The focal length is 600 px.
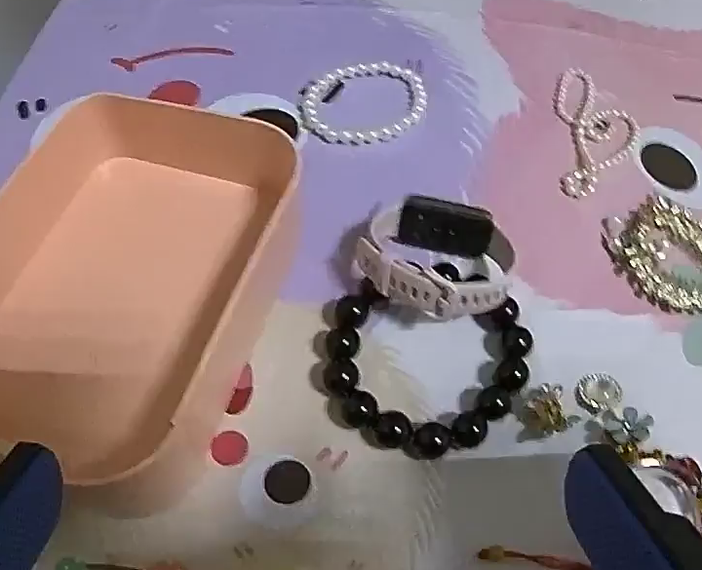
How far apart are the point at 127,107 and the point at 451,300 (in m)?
0.183

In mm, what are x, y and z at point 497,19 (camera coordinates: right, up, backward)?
(112, 196, -407)

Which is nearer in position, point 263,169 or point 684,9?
point 263,169

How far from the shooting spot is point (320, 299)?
0.266 meters

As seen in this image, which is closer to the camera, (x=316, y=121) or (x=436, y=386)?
(x=436, y=386)

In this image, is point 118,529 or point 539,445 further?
point 539,445

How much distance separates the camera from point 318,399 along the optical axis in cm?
23.9

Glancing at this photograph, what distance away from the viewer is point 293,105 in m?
0.339

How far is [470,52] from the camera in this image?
37.9 cm

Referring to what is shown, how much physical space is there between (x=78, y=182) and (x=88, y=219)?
24 mm

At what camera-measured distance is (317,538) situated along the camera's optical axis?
0.684 feet

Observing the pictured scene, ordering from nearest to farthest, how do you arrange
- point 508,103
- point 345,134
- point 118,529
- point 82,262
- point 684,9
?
point 118,529 < point 82,262 < point 345,134 < point 508,103 < point 684,9

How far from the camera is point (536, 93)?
35.8 cm

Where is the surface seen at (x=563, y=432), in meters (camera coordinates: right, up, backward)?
(0.089, -0.061, -0.234)

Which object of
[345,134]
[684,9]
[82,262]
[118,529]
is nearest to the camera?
[118,529]

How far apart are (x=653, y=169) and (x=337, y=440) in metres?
0.250

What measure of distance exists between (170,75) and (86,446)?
24.0 cm

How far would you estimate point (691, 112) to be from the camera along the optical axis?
14.32 inches

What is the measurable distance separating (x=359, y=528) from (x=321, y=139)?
20.4 cm

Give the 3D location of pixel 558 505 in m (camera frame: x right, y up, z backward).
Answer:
(0.083, -0.087, -0.217)

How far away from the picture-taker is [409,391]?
24.3 centimetres

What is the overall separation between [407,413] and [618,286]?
0.128 meters

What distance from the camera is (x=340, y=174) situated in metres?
0.308
